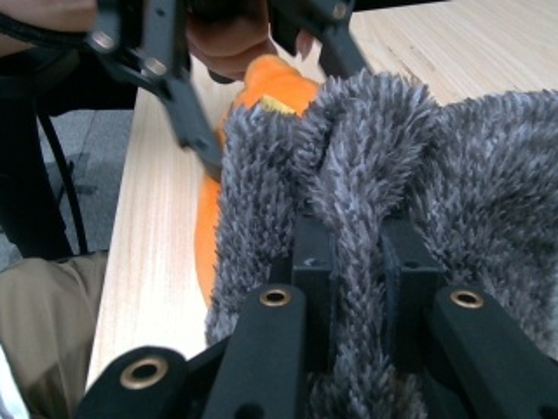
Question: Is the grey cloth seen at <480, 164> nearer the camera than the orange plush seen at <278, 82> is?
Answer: Yes.

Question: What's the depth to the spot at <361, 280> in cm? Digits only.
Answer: 7.6

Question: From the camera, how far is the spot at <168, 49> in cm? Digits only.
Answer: 14.6

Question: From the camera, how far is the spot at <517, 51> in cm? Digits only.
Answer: 37.6

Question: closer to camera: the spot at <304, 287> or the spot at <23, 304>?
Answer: spot at <304, 287>

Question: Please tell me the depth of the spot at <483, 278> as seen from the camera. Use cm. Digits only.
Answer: 8.9

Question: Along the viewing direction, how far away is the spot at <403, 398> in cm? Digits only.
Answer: 7.7

